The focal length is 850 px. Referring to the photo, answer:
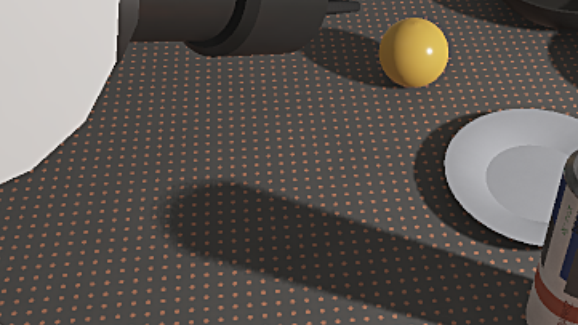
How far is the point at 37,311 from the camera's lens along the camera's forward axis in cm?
54.4

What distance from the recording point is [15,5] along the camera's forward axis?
0.252 metres

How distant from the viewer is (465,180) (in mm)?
598

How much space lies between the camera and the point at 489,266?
0.556 m

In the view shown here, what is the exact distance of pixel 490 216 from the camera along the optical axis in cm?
57.1

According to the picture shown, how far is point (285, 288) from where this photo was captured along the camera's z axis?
549 millimetres

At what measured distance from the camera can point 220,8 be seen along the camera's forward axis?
1.205ft

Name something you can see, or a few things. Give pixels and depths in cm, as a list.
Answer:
- ball (413,52): 65.2 cm

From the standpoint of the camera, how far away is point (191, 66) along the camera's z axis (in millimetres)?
718
